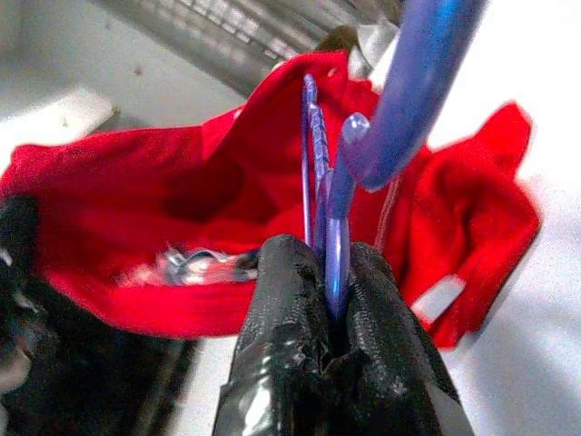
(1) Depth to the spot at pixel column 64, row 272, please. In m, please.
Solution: Roughly 0.239 meters from the viewpoint.
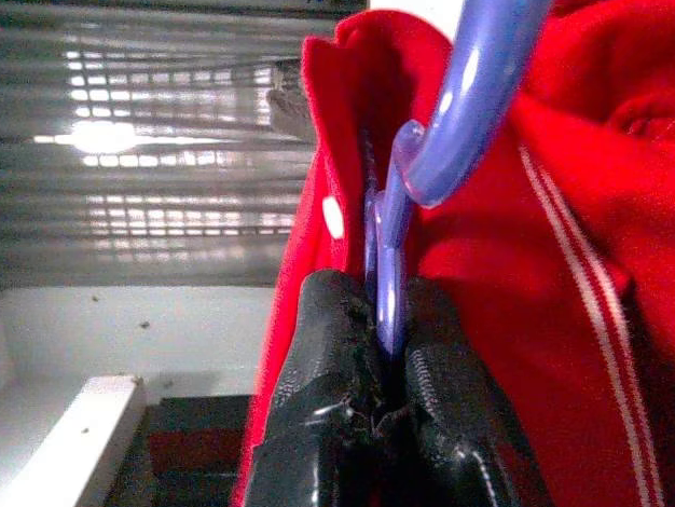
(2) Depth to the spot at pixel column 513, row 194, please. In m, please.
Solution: Roughly 0.122 meters from the viewpoint.
